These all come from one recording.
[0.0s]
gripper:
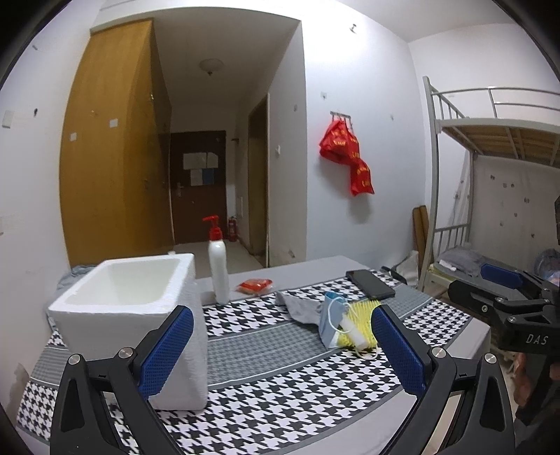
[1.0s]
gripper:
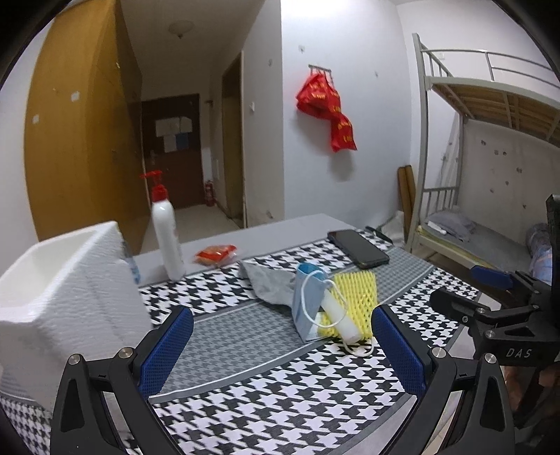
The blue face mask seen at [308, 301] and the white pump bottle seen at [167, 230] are 258 mm apart.
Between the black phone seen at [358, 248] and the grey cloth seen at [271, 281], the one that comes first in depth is the grey cloth.
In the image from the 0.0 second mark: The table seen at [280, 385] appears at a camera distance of 260 mm.
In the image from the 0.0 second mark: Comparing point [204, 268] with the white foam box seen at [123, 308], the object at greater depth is point [204, 268].
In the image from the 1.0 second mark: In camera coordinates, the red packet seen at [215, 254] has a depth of 415 mm.
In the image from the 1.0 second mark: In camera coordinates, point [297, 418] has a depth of 157 mm.
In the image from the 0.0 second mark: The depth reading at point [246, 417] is 203 mm.
